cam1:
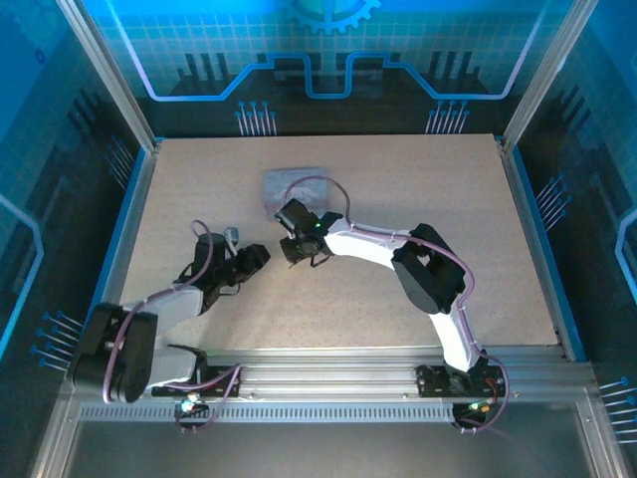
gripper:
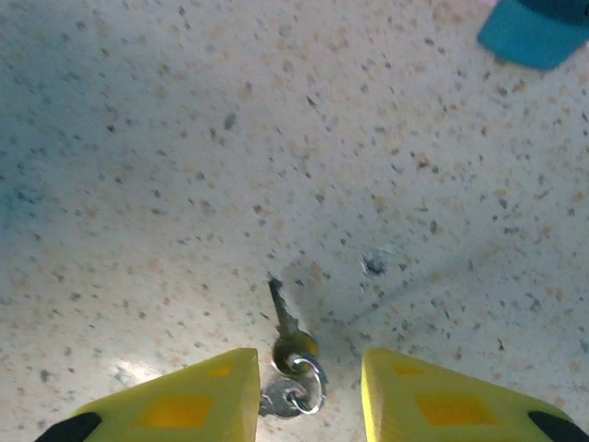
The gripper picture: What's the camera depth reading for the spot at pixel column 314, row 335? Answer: 0.129 metres
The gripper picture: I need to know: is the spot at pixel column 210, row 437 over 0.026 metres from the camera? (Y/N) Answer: Y
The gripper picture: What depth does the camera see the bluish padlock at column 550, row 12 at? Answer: 0.096 metres
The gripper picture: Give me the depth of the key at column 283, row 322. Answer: 0.130 metres
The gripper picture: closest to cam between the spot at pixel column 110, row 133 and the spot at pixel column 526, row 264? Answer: the spot at pixel column 526, row 264
